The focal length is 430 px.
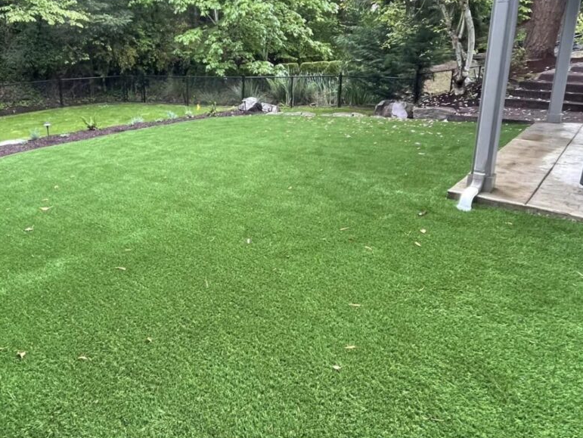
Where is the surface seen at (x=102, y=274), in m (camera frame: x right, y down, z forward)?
(-1.35, 0.38, 2.96)

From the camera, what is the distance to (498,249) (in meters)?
3.46

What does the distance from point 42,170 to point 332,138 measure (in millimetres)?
4348

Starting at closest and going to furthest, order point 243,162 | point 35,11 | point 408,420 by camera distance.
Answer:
1. point 408,420
2. point 243,162
3. point 35,11

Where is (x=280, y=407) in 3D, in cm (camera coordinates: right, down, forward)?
(-8, 79, 203)

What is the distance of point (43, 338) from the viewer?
2334mm

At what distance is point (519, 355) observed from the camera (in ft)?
8.01

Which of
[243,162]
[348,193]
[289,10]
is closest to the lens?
[348,193]

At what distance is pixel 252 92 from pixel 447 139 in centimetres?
653

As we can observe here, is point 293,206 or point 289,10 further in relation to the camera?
point 289,10

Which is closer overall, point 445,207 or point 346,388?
point 346,388

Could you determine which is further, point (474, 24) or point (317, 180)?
point (474, 24)

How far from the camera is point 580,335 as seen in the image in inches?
103

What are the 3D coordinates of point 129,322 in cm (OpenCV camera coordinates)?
(-96, 58, 250)

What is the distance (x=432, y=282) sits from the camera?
3009mm

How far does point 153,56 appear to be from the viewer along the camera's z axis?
12822mm

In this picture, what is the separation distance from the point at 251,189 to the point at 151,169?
61.3 inches

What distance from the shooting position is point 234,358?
2.29 meters

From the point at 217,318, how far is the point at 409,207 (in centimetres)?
227

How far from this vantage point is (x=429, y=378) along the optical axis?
2251 millimetres

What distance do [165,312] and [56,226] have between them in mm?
1785

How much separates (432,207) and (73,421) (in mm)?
3283

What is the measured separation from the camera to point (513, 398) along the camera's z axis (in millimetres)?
2183
